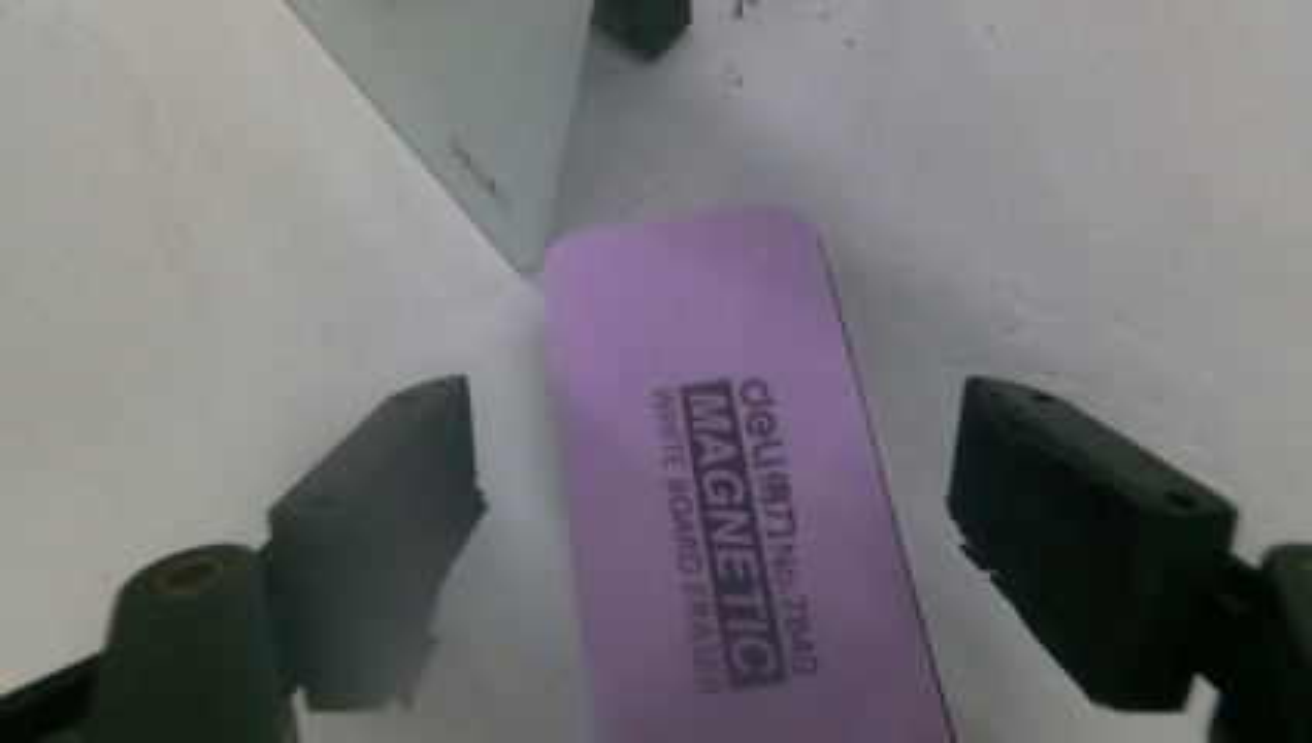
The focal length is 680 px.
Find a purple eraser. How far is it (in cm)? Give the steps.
Location: (753, 636)
Opposite edges: (569, 506), (879, 471)
Size in the image = √((879 - 569)² + (506 - 471)²) = 312 px
Physical size ≈ 4.9 cm
Depth = focal length × physical size / size in the image = 680 × 4.9 / 312 = 10.7 cm
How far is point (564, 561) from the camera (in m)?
0.129
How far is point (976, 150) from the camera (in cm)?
15.6
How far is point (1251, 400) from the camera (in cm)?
13.5
